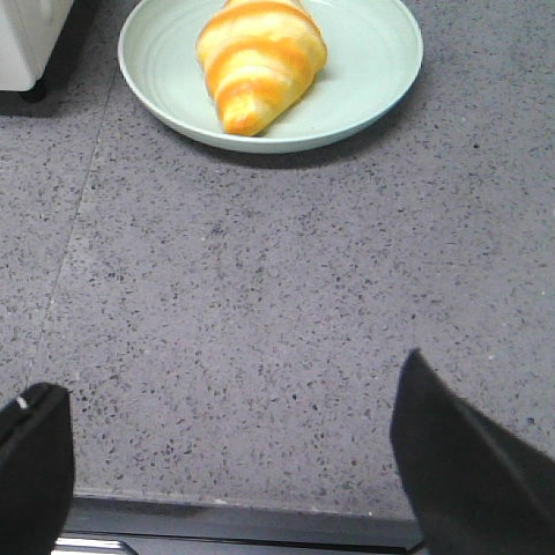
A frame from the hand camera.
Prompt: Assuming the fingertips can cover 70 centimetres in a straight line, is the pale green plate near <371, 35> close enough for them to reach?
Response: Yep

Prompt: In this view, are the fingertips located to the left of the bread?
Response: Yep

